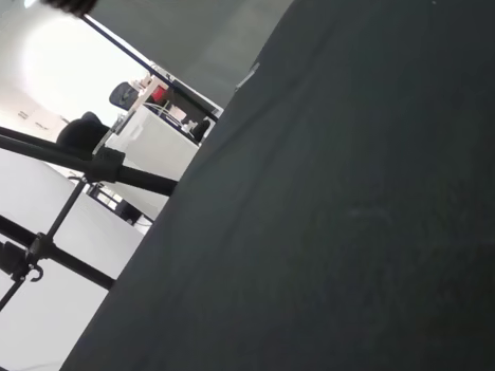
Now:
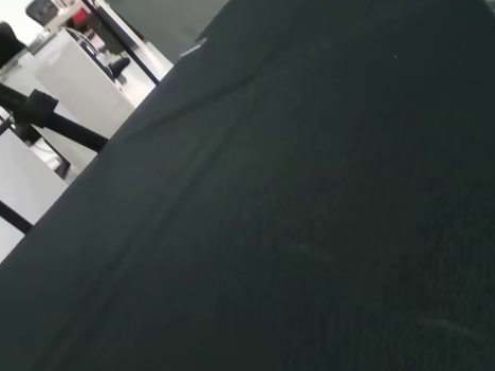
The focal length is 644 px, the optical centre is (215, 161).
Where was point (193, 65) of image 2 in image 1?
[250, 89]
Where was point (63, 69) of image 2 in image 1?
[146, 141]
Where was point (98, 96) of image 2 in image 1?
[185, 160]
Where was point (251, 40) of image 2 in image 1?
[299, 47]
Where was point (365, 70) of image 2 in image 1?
[410, 25]
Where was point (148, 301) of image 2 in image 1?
[216, 314]
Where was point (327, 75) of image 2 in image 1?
[372, 46]
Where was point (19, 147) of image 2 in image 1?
[119, 224]
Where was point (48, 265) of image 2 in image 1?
[129, 309]
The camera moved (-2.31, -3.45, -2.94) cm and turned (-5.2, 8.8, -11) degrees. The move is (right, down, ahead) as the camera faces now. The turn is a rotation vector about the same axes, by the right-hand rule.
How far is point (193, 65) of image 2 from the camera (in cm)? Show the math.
Same point in image 1: (250, 89)
Lens distortion: small
Without the rotation = (250, 89) rotated by (5.2, -8.8, 11) degrees = (170, 28)
Parallax in y = 28 - 65 = -37 px
Pixels from centre = 28 - 161 = -133 px
Depth = (focal length × move down - pixels from centre × move ahead) / parallax = (644 × (-3.45) - (-133) × (-2.94)) / (-37) = (-2221.8 - 391.02) / (-37) = -2612.82 / (-37) = 70.6 cm
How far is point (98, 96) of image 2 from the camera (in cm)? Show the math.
Same point in image 1: (185, 160)
Lens distortion: small
Without the rotation = (185, 160) rotated by (5.2, -8.8, 11) degrees = (91, 86)
Parallax in y = 86 - 96 = -10 px
Pixels from centre = 86 - 161 = -75 px
Depth = (focal length × move down - pixels from centre × move ahead) / parallax = (644 × (-3.45) - (-75) × (-2.94)) / (-10) = (-2221.8 - 220.5) / (-10) = -2442.3 / (-10) = 244.2 cm
